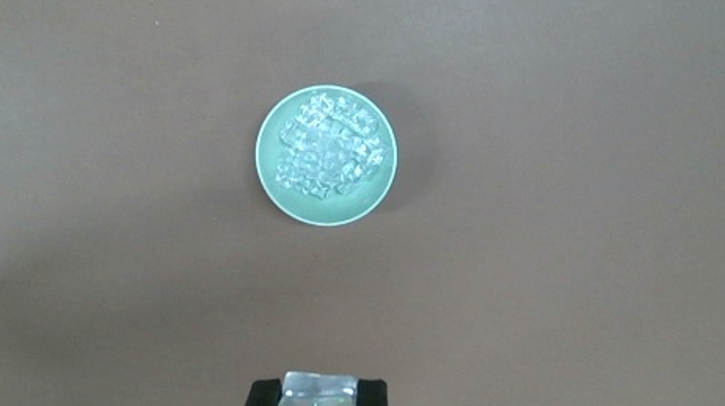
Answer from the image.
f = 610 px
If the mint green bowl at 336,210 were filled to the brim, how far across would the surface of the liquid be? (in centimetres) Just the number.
12.4
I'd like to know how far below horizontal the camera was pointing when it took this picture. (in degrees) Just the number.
79
